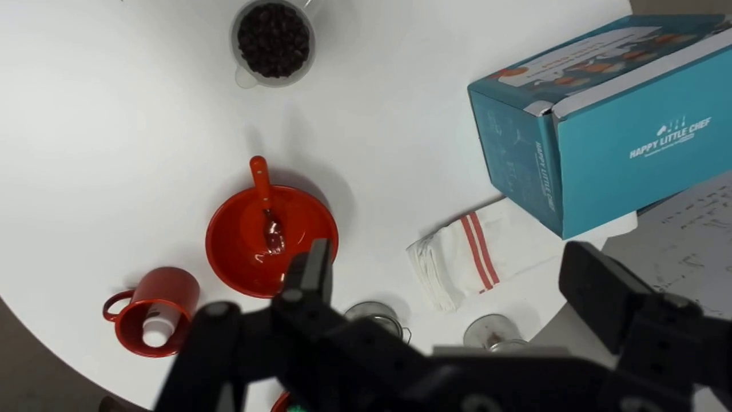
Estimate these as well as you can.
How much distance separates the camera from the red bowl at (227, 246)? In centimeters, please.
The camera is 53.6 centimeters from the red bowl at (227, 246).
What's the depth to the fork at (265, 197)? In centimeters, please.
I'd estimate 48.9 centimeters.
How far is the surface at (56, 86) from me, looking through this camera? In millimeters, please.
452 millimeters.
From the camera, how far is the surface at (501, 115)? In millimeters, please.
It's roughly 466 millimeters from the lens.
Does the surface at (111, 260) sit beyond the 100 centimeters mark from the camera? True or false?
false
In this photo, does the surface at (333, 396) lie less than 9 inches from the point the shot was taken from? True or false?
true
